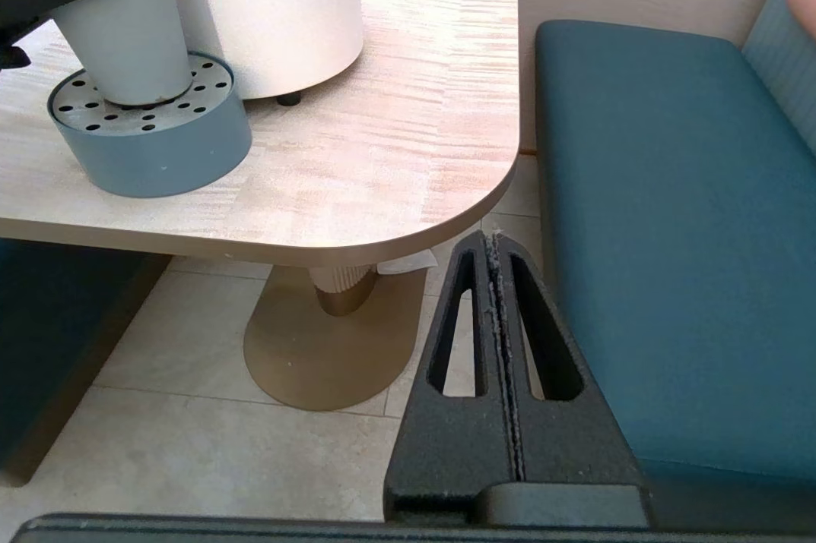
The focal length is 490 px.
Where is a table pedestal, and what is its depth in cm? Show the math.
Location: (331, 333)
Opposite edges: (245, 331), (414, 343)
Apparent size = √((414 - 245)² + (343 - 331)²) = 169 px
Physical size ≈ 38.5 cm
Distance = focal length · physical size / apparent size = 490 · 38.5 / 169 = 111.6 cm
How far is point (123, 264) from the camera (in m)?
1.046
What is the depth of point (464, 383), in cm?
106.3
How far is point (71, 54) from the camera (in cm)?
45.0
